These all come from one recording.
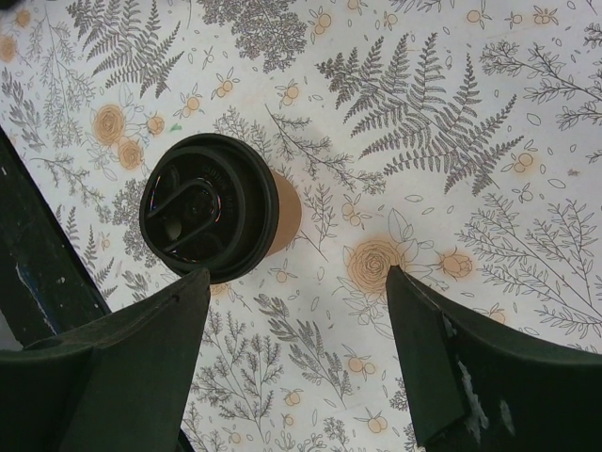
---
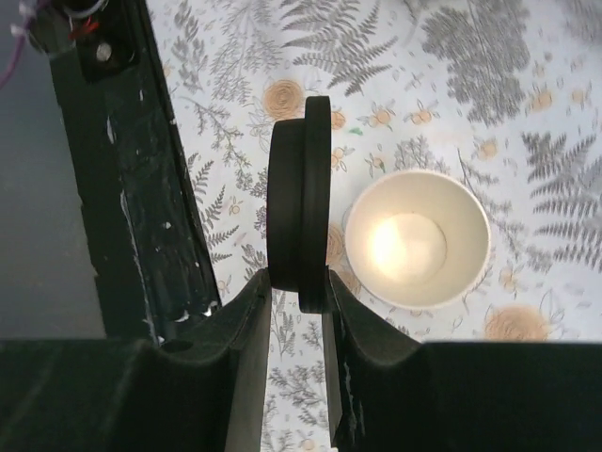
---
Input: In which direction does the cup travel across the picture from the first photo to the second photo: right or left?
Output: right
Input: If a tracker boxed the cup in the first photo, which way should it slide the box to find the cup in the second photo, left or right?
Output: right
